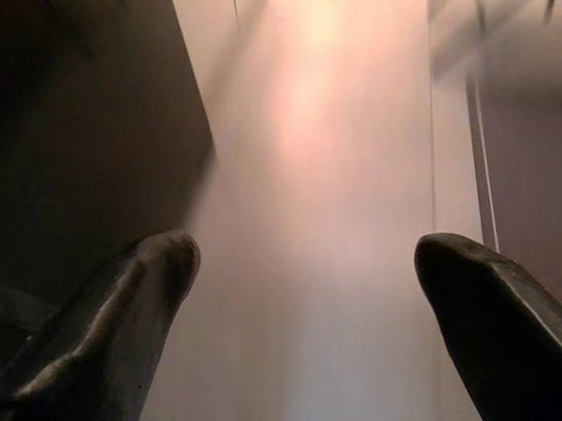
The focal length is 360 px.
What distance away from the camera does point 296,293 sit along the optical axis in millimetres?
828

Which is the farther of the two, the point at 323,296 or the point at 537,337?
the point at 323,296

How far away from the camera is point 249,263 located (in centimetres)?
85.2

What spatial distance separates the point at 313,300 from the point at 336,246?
141 millimetres

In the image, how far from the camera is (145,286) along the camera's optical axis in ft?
0.24

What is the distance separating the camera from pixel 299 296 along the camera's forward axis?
0.83 m

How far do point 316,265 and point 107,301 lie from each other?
801mm

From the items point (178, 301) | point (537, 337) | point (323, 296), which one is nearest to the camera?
point (537, 337)

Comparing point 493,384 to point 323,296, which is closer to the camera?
point 493,384

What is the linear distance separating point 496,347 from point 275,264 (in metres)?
0.79

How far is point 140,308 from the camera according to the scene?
0.07 m

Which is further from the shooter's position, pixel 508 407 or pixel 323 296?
pixel 323 296

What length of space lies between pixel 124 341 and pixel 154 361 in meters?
0.02

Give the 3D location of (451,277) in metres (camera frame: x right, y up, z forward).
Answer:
(0.041, -0.017, 0.085)

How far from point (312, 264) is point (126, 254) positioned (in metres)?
0.79

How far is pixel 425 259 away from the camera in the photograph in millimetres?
98

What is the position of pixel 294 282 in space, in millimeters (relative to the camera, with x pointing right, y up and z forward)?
(31, -180, 835)

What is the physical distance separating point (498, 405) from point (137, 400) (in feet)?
0.23

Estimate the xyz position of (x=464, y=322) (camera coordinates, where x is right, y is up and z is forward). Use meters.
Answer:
(0.041, -0.026, 0.080)

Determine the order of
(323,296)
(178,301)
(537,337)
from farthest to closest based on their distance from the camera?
1. (323,296)
2. (178,301)
3. (537,337)

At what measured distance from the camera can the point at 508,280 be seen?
0.219 feet

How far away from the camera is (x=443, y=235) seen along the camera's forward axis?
0.09 meters

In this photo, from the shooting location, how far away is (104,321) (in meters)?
0.06
